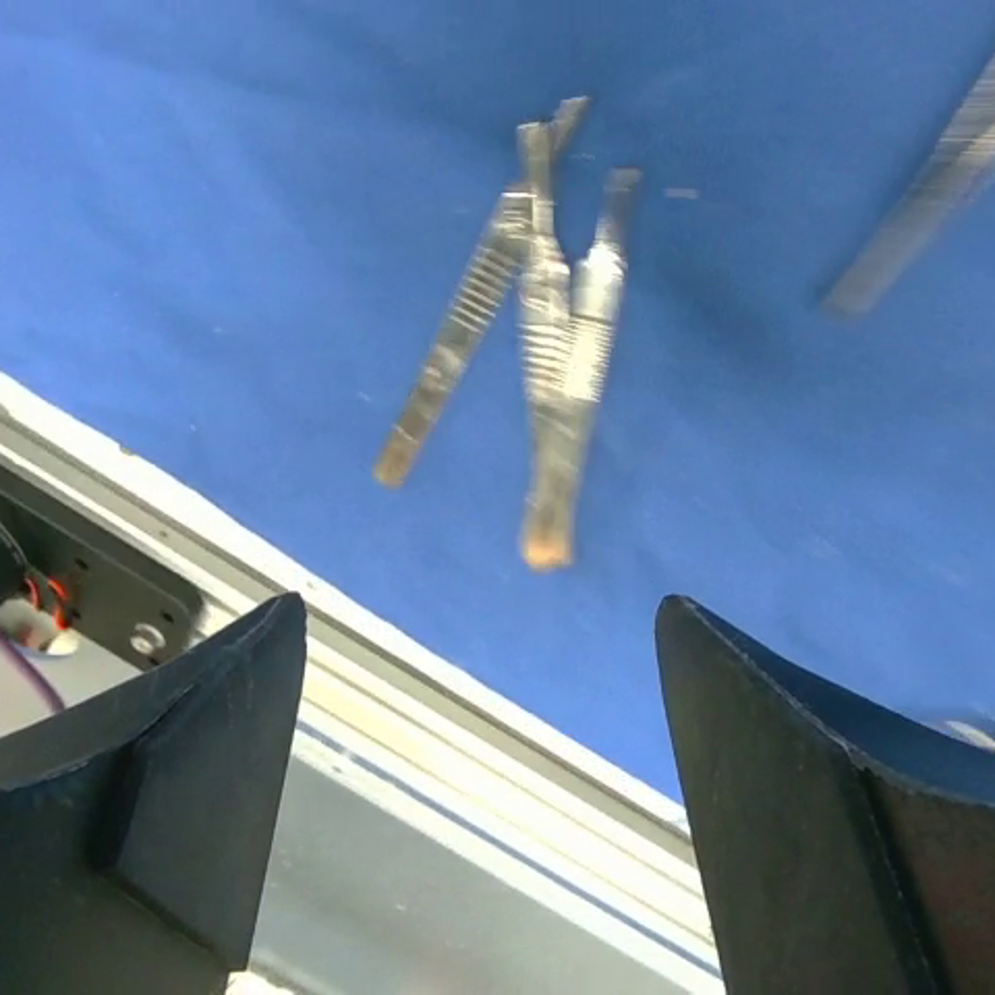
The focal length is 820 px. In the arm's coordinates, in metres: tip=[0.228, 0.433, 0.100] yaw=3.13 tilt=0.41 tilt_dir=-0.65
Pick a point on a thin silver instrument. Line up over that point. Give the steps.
Thin silver instrument: pixel (569, 399)
Spot straight below the gripper: (580, 414)
Gap right in the picture ≈ -0.003 m
Gap up in the picture ≈ 0.004 m
Picture right, in the arm's axes = (cos(yaw), sin(yaw)) = (cos(3.13), sin(3.13)) = (-1.000, 0.012)
Picture up, in the arm's axes = (-sin(yaw), cos(yaw)) = (-0.012, -1.000)
Move = gap right × picture right + gap up × picture up = -0.003 × (-1.000, 0.012) + 0.004 × (-0.012, -1.000) = (0.003, -0.004) m
New position = tip + move = (0.228, 0.433) + (0.003, -0.004) = (0.231, 0.429) m
Distance to move = √(0.003² + (-0.004)²) = 0.005 m
Already lined up (within 0.02 m)? 0.005 < 0.02, so yes
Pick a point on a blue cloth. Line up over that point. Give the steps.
Blue cloth: pixel (195, 216)
Spot straight below the gripper: (580, 414)
Gap right in the picture ≈ -0.103 m
Gap up in the picture ≈ 0.040 m
Picture right, in the arm's axes = (cos(yaw), sin(yaw)) = (cos(3.13), sin(3.13)) = (-1.000, 0.012)
Picture up, in the arm's axes = (-sin(yaw), cos(yaw)) = (-0.012, -1.000)
Move = gap right × picture right + gap up × picture up = -0.103 × (-1.000, 0.012) + 0.040 × (-0.012, -1.000) = (0.103, -0.041) m
New position = tip + move = (0.228, 0.433) + (0.103, -0.041) = (0.331, 0.392) m
Distance to move = √(0.103² + (-0.041)²) = 0.111 m
Already lined up (within 0.02 m)? 0.111 ≥ 0.02, so no
